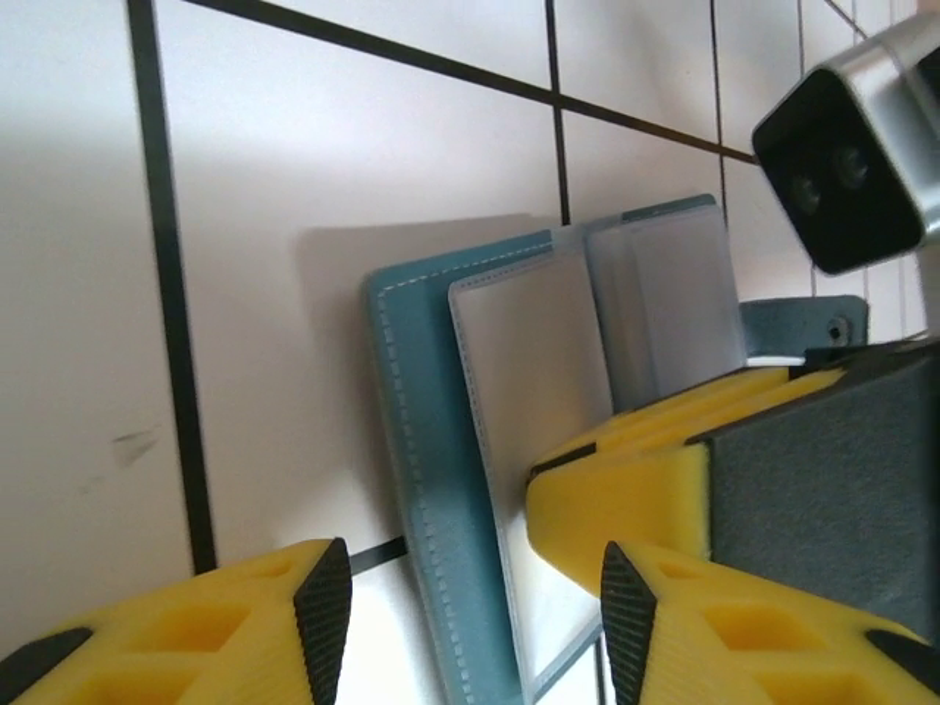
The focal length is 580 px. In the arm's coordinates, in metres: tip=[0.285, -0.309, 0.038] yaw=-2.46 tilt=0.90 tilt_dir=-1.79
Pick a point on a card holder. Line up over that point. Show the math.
Card holder: pixel (419, 486)
Going straight down, the gripper lands at: (411, 547)
Error right in the image ≈ 0.001 m
Error up in the image ≈ 0.011 m
Image right, in the arm's axes = (cos(yaw), sin(yaw)) = (cos(-2.46), sin(-2.46)) = (-0.777, -0.630)
Image up, in the arm's axes = (-sin(yaw), cos(yaw)) = (0.630, -0.777)
Move = error right × image right + error up × image up = 0.001 × (-0.777, -0.630) + 0.011 × (0.630, -0.777) = (0.006, -0.009) m
Goal = tip + move = (0.285, -0.309) + (0.006, -0.009) = (0.291, -0.318) m
Distance to move = √(0.006² + (-0.009)²) = 0.011 m
Lined up before moving (within 0.02 m)? 0.011 < 0.02, so yes
